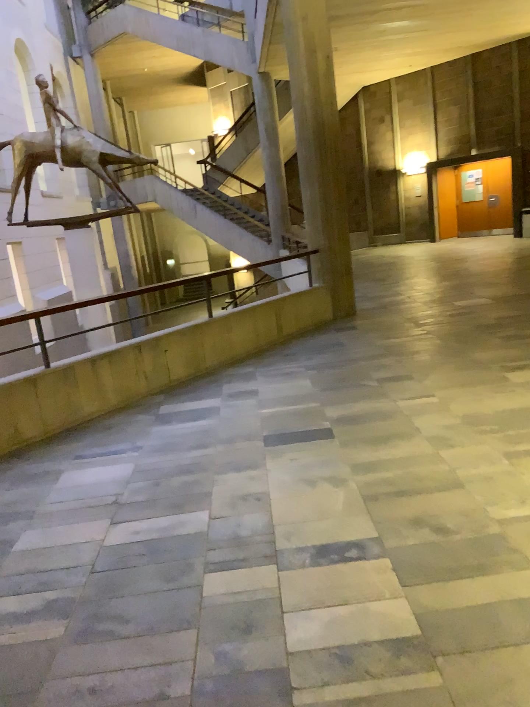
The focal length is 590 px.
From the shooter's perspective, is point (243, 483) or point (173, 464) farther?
point (173, 464)

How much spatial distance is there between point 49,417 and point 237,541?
2336 mm

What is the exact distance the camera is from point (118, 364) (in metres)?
4.88

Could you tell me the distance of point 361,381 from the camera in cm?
472

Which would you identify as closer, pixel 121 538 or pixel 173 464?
pixel 121 538

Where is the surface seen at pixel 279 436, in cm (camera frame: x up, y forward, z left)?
(-58, 378, -10)

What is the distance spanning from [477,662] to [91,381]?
3.60 m

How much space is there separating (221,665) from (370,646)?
49 centimetres

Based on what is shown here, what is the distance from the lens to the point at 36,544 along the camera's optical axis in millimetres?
2805

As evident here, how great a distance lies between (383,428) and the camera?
3695 mm

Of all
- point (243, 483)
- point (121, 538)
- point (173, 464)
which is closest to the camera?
point (121, 538)

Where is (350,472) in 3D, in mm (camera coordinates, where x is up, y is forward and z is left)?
(-675, 3139, -464)

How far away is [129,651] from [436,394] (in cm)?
282

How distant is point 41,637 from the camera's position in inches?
84.0

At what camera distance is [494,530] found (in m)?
2.44

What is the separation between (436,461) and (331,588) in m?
1.18

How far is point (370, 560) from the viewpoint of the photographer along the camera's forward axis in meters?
2.35

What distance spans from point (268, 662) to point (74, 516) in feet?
4.97

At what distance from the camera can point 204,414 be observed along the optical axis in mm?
4406

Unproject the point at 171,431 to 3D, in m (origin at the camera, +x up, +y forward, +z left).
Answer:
(-0.60, 4.14, 0.65)

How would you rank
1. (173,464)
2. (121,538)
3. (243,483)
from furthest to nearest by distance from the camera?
(173,464), (243,483), (121,538)

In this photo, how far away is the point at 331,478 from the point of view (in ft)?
10.2
